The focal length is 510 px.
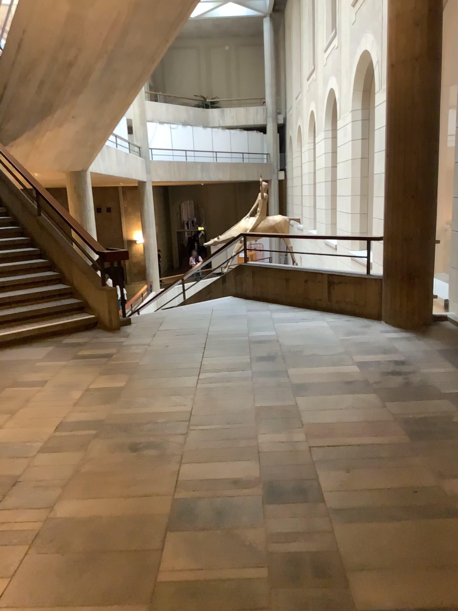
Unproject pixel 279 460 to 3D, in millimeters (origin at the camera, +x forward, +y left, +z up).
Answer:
(2893, -291, -923)

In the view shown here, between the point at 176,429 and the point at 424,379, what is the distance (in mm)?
1995

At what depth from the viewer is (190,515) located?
242 cm

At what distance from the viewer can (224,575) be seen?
203cm

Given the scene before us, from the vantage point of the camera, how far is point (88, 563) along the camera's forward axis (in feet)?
6.99

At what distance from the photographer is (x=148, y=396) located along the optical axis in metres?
3.93

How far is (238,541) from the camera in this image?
2225mm

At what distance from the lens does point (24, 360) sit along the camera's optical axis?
492 cm

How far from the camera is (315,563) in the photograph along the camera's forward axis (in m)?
2.07

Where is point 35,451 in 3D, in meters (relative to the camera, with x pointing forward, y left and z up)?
(3.11, 1.18, -0.93)

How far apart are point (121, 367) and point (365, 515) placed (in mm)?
2828

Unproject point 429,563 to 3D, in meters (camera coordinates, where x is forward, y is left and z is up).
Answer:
(2.05, -0.81, -1.07)

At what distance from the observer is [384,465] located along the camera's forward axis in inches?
109

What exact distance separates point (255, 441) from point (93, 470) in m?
0.97

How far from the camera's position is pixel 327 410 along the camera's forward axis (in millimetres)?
3520

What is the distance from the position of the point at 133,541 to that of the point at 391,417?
73.9 inches
